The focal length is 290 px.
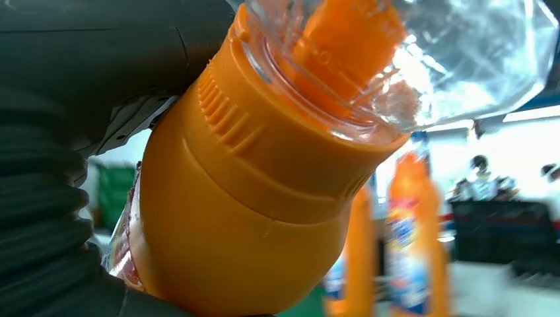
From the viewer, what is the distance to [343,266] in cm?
48.8
